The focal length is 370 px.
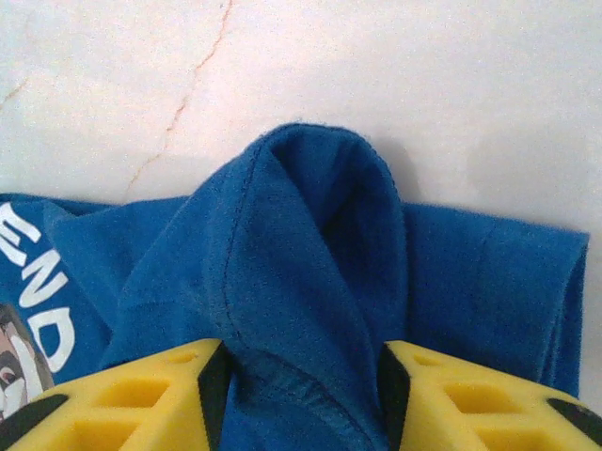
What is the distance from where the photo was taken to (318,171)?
0.092m

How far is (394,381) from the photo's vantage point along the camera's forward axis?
0.077 metres

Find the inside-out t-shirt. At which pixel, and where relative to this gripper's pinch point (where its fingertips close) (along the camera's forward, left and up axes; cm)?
[310, 263], offset (-0.9, -0.1, 2.5)

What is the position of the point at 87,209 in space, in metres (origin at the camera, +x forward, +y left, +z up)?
(0.174, 0.100, 0.007)

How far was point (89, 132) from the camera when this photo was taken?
0.596ft

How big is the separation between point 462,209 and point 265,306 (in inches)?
2.51

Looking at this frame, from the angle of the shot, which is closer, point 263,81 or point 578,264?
point 578,264

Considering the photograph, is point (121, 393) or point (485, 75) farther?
point (485, 75)

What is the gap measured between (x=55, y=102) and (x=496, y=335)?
22.3cm

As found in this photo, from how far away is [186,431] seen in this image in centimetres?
6.1

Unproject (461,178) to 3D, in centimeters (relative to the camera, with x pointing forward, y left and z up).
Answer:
(10.4, -4.6, 1.3)

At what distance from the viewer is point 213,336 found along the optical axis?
0.320 ft

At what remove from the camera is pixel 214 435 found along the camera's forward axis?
3.10 inches

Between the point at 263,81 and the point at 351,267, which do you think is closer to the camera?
the point at 351,267

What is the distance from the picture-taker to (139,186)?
0.169 m

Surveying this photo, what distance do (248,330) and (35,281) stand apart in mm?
161

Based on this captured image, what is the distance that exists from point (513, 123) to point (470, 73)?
0.018m

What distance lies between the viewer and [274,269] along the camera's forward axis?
0.260 feet
